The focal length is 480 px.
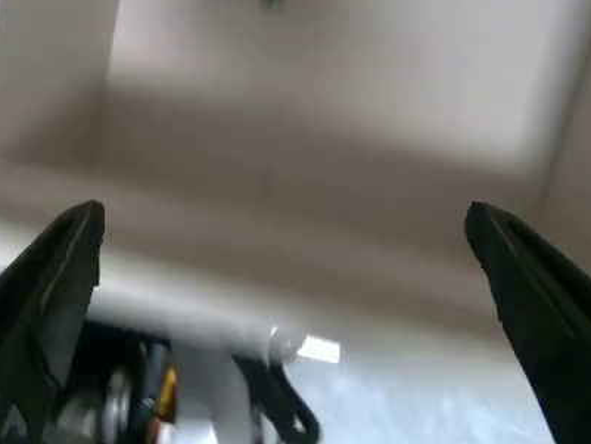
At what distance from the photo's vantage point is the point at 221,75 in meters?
0.355

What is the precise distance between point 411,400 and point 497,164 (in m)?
0.542

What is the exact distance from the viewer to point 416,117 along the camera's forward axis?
36.3cm

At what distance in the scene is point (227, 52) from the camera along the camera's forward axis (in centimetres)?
35.2

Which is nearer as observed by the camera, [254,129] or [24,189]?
[24,189]

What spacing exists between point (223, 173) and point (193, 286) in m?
0.175

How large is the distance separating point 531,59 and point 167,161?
0.896 feet

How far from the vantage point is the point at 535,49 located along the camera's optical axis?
0.355 meters

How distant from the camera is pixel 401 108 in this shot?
0.361m

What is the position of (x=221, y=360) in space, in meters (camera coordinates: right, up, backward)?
(-0.081, -0.152, -0.522)

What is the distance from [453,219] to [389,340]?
0.632ft

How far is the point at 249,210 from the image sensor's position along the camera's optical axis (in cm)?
37.1

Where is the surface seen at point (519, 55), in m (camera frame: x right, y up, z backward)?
(0.157, 0.118, -0.356)

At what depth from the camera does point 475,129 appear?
14.37 inches

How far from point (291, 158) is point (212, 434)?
327 millimetres

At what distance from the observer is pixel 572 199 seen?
327 millimetres

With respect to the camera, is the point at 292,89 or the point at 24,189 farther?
the point at 292,89

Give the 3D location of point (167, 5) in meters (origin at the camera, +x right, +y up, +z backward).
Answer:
(-0.093, 0.157, -0.343)

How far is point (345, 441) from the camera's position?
81.7 cm

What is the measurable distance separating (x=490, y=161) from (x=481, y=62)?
0.071 meters
